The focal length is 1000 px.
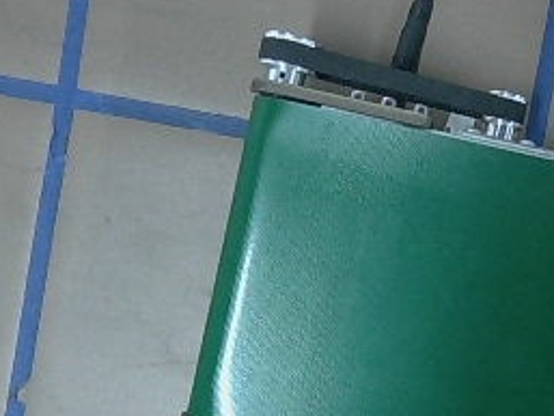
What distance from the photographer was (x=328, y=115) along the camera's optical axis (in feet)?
1.45

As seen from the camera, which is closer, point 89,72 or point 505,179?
point 505,179

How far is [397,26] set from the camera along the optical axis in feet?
1.67

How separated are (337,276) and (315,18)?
0.15 metres

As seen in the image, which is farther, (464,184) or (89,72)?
(89,72)

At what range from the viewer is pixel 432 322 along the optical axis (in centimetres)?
43.2

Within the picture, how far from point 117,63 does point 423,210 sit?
0.614 feet

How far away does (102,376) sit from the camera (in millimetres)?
528

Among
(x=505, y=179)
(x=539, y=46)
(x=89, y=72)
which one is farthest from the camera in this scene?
(x=89, y=72)

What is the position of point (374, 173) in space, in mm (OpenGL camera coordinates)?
(42, 15, -438)

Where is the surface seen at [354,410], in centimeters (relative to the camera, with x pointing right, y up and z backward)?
(3.4, -8.9, -43.5)

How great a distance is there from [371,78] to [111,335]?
19.3 cm

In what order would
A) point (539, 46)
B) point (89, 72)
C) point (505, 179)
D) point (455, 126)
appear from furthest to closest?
1. point (89, 72)
2. point (539, 46)
3. point (455, 126)
4. point (505, 179)

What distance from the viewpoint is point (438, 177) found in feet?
1.42

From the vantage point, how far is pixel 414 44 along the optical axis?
19.77 inches

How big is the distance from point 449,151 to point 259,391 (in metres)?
0.13

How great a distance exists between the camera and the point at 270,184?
0.44m

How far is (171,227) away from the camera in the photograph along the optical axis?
1.720ft

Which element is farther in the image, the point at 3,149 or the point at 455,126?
the point at 3,149

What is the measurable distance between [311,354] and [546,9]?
0.21m

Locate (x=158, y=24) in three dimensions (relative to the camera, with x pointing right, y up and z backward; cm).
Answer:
(-5.8, 9.2, -52.8)

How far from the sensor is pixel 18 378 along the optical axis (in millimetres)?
535

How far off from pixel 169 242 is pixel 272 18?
12.5 cm
